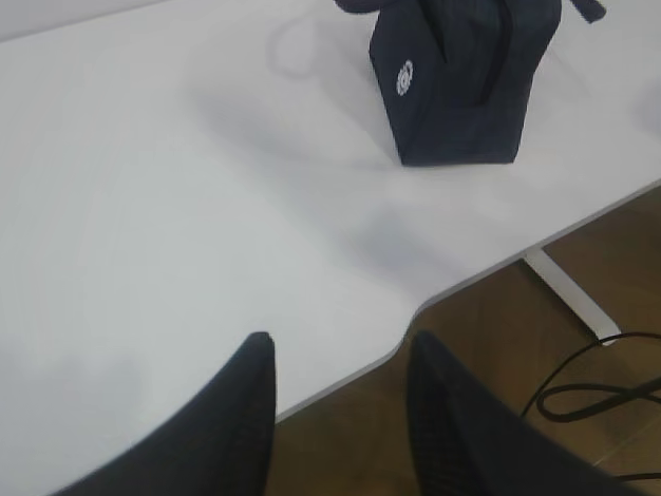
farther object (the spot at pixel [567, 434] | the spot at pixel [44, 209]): The spot at pixel [567, 434]
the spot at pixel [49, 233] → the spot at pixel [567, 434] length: 108.6 cm
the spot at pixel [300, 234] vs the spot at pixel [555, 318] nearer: The spot at pixel [300, 234]
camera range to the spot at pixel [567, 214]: 51.4 cm
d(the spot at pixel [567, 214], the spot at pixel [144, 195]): 41.8 cm
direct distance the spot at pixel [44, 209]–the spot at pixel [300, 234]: 24.5 cm
